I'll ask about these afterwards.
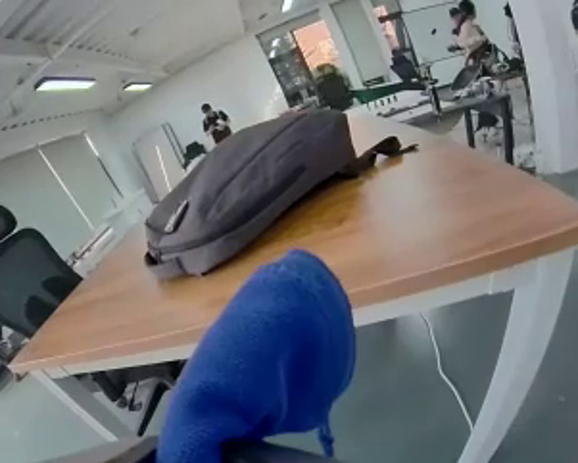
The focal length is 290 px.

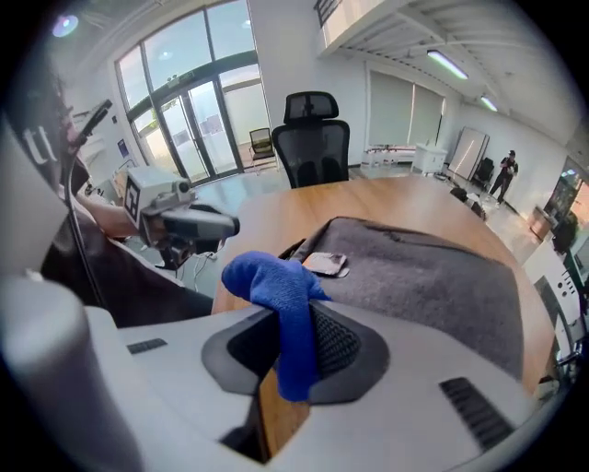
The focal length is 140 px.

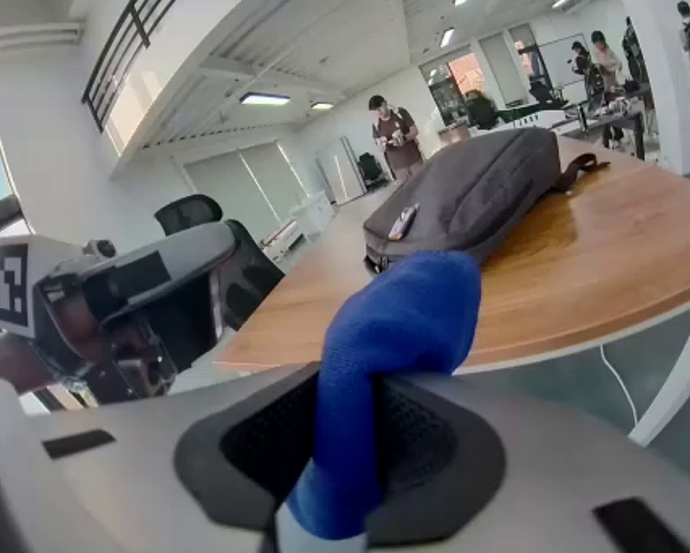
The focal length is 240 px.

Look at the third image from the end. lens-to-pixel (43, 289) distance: 847 mm
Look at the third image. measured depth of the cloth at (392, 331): 98 mm
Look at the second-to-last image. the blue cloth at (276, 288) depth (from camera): 93 mm
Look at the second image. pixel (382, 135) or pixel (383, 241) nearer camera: pixel (383, 241)
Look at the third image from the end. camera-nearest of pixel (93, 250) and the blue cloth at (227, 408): the blue cloth at (227, 408)
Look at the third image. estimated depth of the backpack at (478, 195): 342 mm
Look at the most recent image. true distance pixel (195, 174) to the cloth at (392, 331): 4757 mm
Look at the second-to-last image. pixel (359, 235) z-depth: 213 mm
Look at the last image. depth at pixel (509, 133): 380 mm
